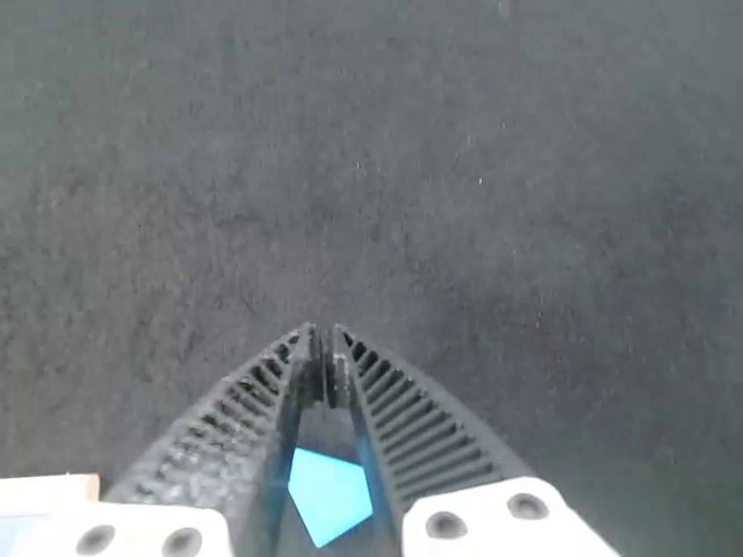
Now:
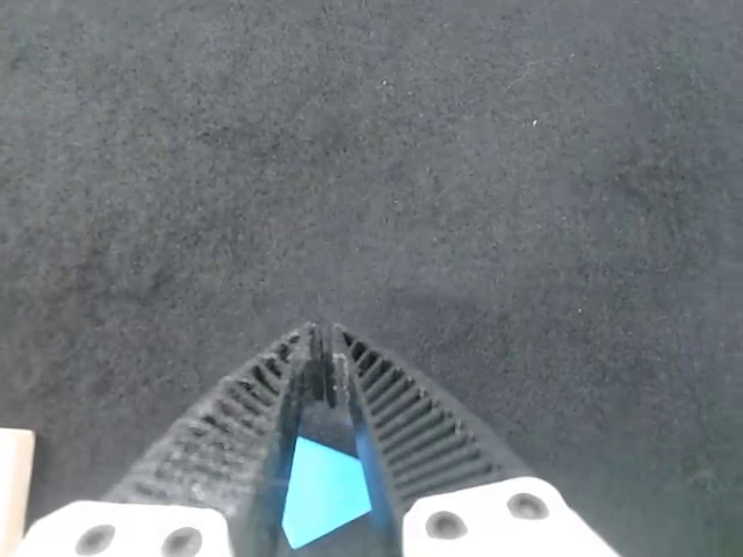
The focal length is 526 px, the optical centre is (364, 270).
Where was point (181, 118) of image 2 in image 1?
[202, 213]
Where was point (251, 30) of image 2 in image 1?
[251, 140]
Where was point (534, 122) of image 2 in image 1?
[480, 181]
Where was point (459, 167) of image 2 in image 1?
[424, 223]
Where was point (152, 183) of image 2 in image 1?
[183, 265]
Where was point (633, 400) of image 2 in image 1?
[593, 396]
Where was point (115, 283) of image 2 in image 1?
[158, 347]
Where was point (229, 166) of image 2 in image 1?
[241, 245]
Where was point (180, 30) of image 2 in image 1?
[197, 147]
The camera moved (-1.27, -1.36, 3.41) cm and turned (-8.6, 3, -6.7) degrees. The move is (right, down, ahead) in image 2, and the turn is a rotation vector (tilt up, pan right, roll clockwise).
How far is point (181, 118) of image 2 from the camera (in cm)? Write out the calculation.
Match in image 1: (202, 213)
Lens distortion: small
Corrected for the turn = (202, 213) rotated by (8.6, -3, 6.7) degrees = (179, 108)
Disparity in y = 108 − 118 = -10 px
Pixels from centre = 108 − 270 = -162 px
Depth = (focal length × move down − pixels from centre × move ahead) ÷ disparity = (526 × (-1.36) − (-162) × 3.41) ÷ (-10) = (-715.36 − (-552.42)) ÷ (-10) = -162.94 ÷ (-10) = 16.3 cm
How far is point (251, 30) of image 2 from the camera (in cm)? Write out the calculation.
Match in image 1: (251, 140)
Lens distortion: small
Corrected for the turn = (251, 140) rotated by (8.6, -3, 6.7) degrees = (237, 35)
Disparity in x = 237 − 251 = -14 px
Pixels from centre = 237 − 364 = -127 px
Depth = (focal length × move right − pixels from centre × move ahead) ÷ disparity = (526 × (-1.27) − (-127) × 3.41) ÷ (-14) = (-668.02 − (-433.07)) ÷ (-14) = -234.95 ÷ (-14) = 16.8 cm
